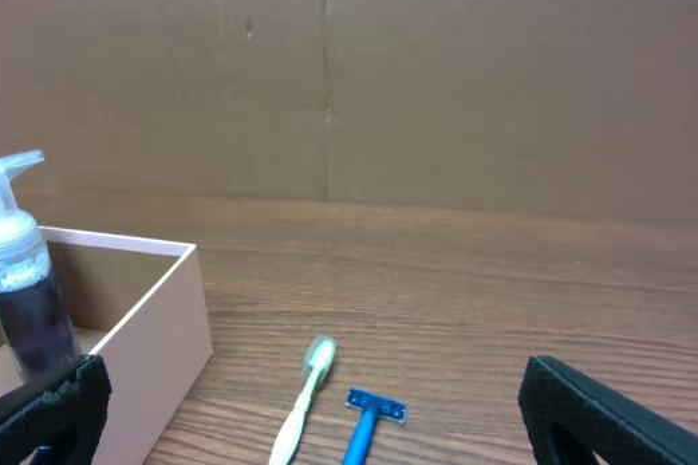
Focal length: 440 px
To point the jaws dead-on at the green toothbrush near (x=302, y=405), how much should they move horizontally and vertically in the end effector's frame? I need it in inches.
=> Move 0.2 inches to the left and 6.5 inches down.
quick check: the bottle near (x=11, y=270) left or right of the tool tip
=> My answer: left.
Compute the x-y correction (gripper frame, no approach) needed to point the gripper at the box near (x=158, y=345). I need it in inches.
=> The alignment correction needed for the box near (x=158, y=345) in the gripper's own frame is 3.8 inches to the left and 4.6 inches down.
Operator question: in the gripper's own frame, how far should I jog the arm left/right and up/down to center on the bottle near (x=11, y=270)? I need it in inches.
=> The sideways and vertical offset from the gripper's axis to the bottle near (x=11, y=270) is 8.0 inches to the left and 3.2 inches down.
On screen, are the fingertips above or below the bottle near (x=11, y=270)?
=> The fingertips appear below the bottle near (x=11, y=270) in the 2D image.
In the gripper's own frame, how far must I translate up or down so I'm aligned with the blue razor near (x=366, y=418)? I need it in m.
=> The TCP, moving up or down in gripper coordinates to center on the blue razor near (x=366, y=418), needs to go 0.162 metres down.
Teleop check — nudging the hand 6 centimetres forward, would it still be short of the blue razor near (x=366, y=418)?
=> yep
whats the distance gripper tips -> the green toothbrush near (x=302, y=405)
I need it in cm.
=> It measures 21.9 centimetres.
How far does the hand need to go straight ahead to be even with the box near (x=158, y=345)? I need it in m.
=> 0.147 metres along the approach axis.
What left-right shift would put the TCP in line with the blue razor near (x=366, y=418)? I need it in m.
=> Looks like 0.037 metres to the right.
